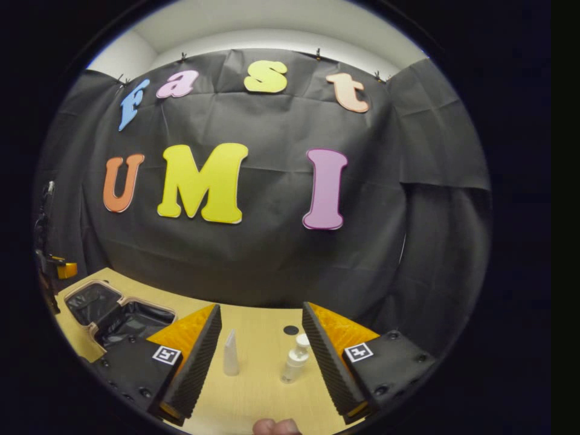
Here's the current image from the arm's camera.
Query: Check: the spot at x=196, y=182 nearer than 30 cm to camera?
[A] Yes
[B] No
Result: B
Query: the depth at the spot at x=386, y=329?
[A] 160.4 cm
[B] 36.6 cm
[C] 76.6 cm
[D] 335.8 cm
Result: C
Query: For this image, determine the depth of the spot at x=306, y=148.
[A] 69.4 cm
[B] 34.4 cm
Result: A
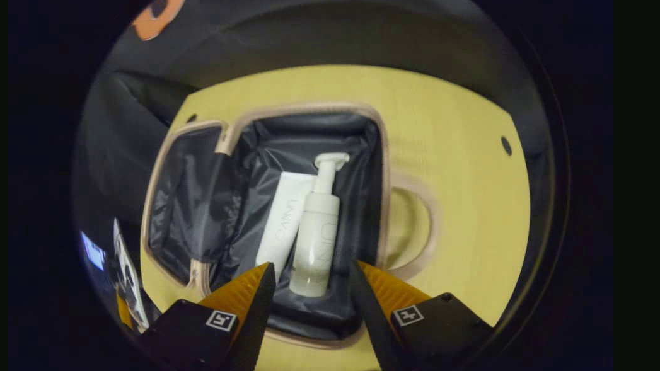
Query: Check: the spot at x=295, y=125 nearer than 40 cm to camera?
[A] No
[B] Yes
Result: B
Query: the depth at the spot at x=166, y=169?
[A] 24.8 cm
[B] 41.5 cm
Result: A
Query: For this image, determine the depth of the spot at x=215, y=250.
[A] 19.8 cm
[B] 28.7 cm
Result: A
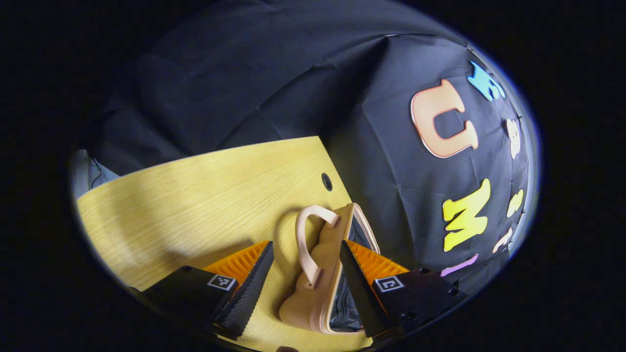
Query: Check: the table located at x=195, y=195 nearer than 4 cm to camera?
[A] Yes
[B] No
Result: B
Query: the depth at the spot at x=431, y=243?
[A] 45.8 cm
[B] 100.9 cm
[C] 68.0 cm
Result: A
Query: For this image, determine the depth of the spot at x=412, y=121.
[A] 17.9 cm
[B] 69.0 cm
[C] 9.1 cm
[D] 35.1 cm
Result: D
